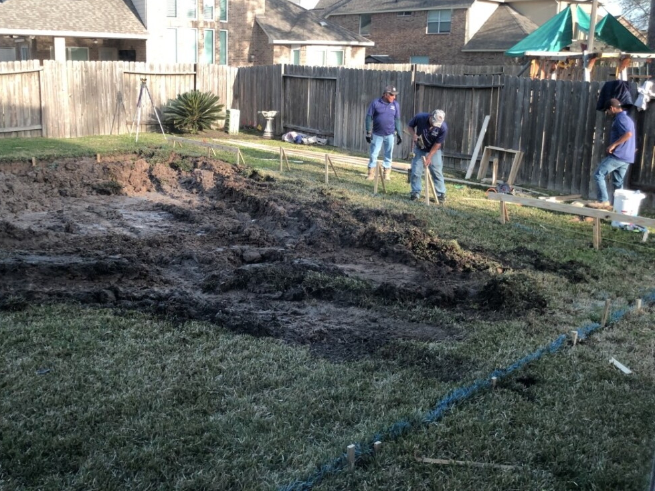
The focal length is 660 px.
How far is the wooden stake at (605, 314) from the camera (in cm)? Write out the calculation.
Endpoints: (609, 298), (602, 327)
True size ≈ 26.1 cm
Apparent size = √((609 - 602)² + (327 - 298)²) = 30 px
Depth = focal length × true size / apparent size = 660 × 26.1 / 30 = 574.2 cm
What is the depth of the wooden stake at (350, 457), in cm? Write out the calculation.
Endpoints: (351, 444), (351, 468)
True size ≈ 14.0 cm
Apparent size = 468 - 444 = 24 px
Depth = focal length × true size / apparent size = 660 × 14.0 / 24 = 385.0 cm
